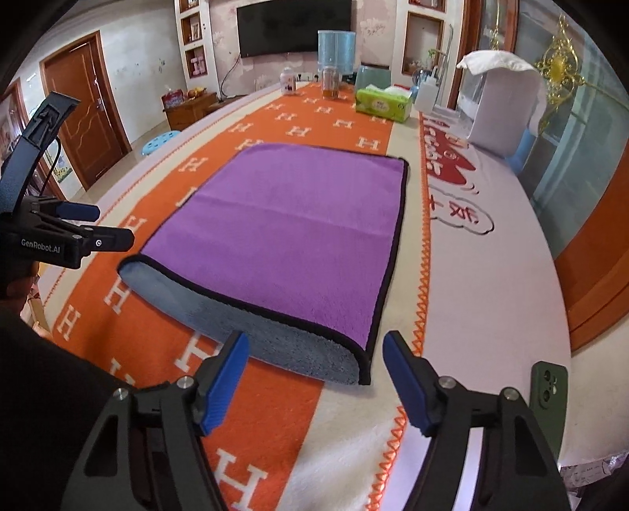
Guess how far the surface at <495, 244> is from the lens. Use centimetres.
approximately 26.9 centimeters

Guess how far the surface at <439, 336> is from the lens. Use centimetres.
approximately 19.9 centimeters

Guess how far the surface at <170, 171> is from the lens. Use centimetres.
approximately 37.8 centimeters

Guess how far the surface at <406, 183> is from the lens. Use centimetres.
approximately 32.9 centimeters

Guess how far the surface at <195, 427> is from the lens. Use centimetres.
approximately 5.7 centimeters

Guess how far the surface at <502, 256> is from the lens. Use centimetres.
approximately 25.7 centimeters

If I'm looking through this camera, how far away is the surface at <465, 170> in centimetres?
approximately 38.4 centimeters

